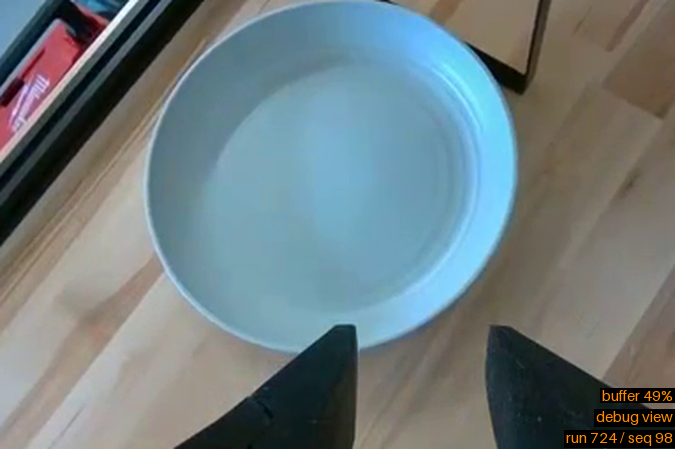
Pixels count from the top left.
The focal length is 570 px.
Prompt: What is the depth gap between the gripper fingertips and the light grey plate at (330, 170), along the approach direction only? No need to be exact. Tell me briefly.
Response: 9 in.

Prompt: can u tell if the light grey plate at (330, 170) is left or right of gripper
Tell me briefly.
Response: Confirmed: left.

